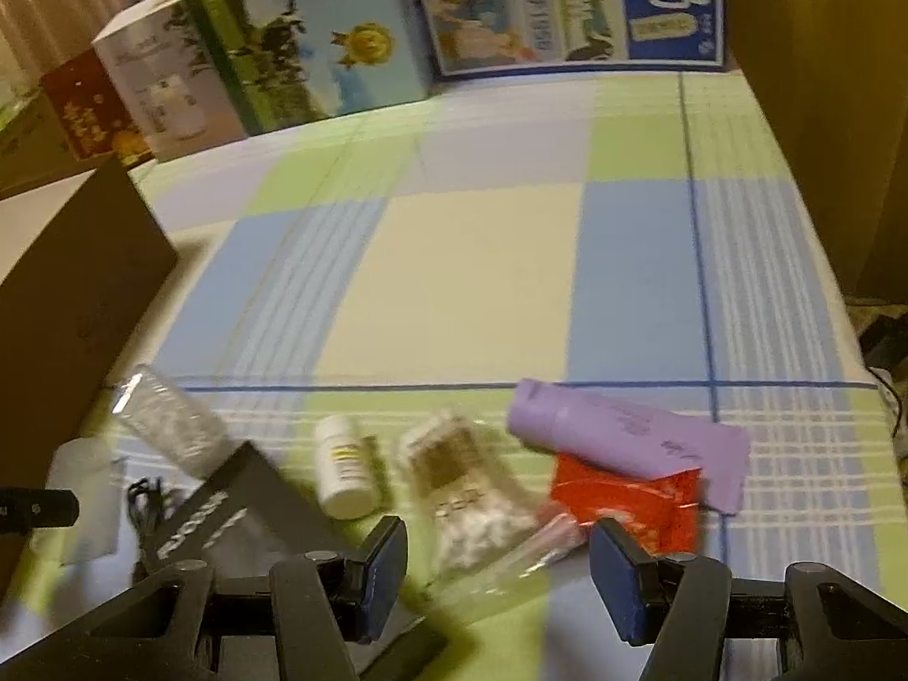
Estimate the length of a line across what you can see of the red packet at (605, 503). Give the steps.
Real size ≈ 6.1 cm
Edges: (550, 497), (698, 513)
Size in pixels = sqrt((698 - 550)^2 + (513 - 497)^2) = 149 px
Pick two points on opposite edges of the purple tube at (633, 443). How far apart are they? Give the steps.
Real size ≈ 11.2 cm
Edges: (508, 411), (745, 473)
Size in pixels = sqrt((745 - 508)^2 + (473 - 411)^2) = 245 px
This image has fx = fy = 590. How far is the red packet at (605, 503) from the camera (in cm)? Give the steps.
Distance = focal length * real size / size in pixels = 590 * 6.1 / 149 = 24.2 cm
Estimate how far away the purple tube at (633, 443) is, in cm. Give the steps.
Distance = focal length * real size / size in pixels = 590 * 11.2 / 245 = 27.0 cm
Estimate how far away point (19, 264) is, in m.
0.285
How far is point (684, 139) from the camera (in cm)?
40.6
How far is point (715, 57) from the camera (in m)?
0.451
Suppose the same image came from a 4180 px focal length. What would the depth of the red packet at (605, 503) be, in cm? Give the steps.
Distance = focal length * real size / size in pixels = 4180 * 6.1 / 149 = 171.1 cm
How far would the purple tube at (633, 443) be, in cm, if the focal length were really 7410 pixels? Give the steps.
Distance = focal length * real size / size in pixels = 7410 * 11.2 / 245 = 338.7 cm
